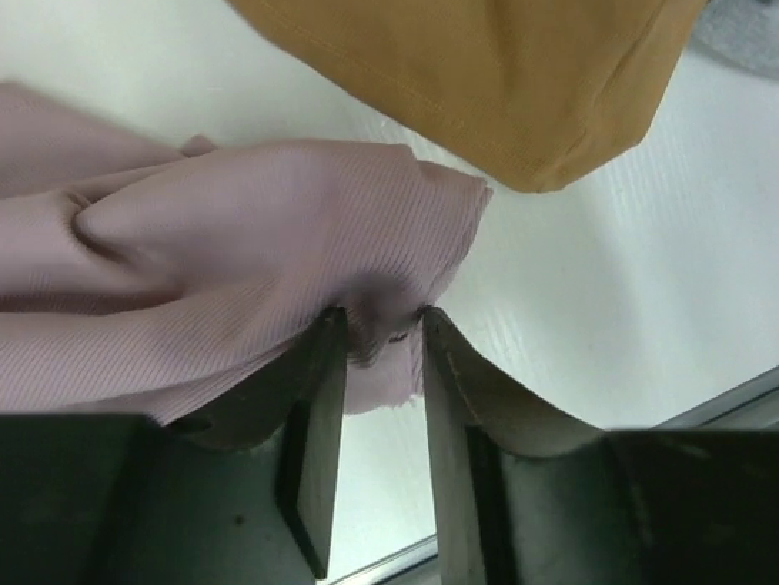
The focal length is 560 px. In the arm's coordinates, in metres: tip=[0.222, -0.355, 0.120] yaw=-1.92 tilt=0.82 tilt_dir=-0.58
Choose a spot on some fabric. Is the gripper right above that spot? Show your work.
Fabric: at (103, 270)
Going straight down, the gripper lands at: (381, 322)
Error right in the image ≈ -0.078 m
Error up in the image ≈ 0.012 m
Image right, in the arm's axes = (cos(yaw), sin(yaw)) = (cos(-1.92), sin(-1.92)) = (-0.342, -0.940)
Image up, in the arm's axes = (-sin(yaw), cos(yaw)) = (0.940, -0.342)
Move = error right · image right + error up · image up = -0.078 · (-0.342, -0.940) + 0.012 · (0.940, -0.342) = (0.038, 0.069) m
Goal = tip + move = (0.222, -0.355) + (0.038, 0.069) = (0.260, -0.286) m
Distance to move = √(0.038² + 0.069²) = 0.079 m
Lined up (within 0.02 m)? 0.079 ≥ 0.02, so no
